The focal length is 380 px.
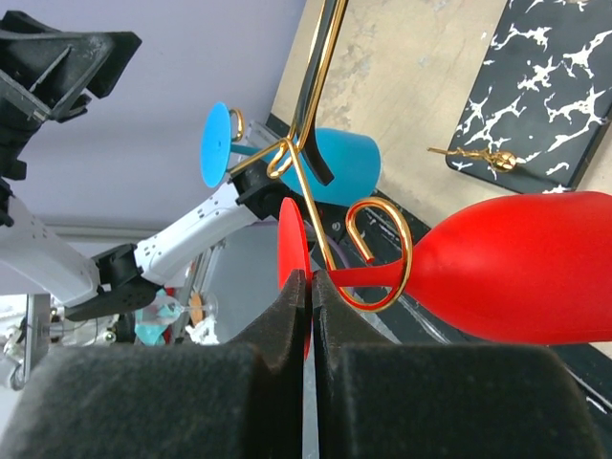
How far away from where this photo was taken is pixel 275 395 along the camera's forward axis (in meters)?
0.050

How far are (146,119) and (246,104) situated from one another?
205 mm

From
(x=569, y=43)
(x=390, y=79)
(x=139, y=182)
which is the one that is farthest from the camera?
(x=139, y=182)

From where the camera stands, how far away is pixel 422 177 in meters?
0.496

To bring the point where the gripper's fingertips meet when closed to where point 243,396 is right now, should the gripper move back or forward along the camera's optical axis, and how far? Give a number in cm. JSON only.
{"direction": "back", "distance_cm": 11.5}

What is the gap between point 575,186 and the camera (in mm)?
349

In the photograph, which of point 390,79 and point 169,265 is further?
point 169,265

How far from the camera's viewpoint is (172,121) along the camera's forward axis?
0.750 m

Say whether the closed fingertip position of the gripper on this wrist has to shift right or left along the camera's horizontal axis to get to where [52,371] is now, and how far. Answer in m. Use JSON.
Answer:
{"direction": "left", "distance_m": 0.022}

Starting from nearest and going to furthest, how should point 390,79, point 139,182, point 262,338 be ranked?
point 262,338 < point 390,79 < point 139,182

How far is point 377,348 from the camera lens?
1.38 inches

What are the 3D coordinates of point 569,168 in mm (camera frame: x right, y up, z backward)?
(239, 61, -345)

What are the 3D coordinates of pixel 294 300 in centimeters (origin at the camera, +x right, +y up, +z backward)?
(-0.5, -1.9, -10.6)

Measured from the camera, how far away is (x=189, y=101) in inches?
29.31

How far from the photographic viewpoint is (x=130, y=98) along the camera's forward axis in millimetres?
687

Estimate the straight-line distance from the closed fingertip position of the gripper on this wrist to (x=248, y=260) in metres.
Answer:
0.704

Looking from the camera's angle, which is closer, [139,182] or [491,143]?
[491,143]

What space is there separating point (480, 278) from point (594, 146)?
26.8 cm

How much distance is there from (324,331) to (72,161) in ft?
2.546

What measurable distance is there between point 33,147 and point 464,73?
2.313 feet

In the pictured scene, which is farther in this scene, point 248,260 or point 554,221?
point 248,260

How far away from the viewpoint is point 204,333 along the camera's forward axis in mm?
968

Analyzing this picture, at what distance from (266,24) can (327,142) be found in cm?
48.8

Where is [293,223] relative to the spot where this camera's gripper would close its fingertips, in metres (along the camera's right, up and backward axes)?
(-0.007, 0.021, -0.008)

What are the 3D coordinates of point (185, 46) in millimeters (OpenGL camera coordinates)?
(-233, 346, -685)

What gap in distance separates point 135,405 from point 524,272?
16.8cm

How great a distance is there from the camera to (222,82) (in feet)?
2.474
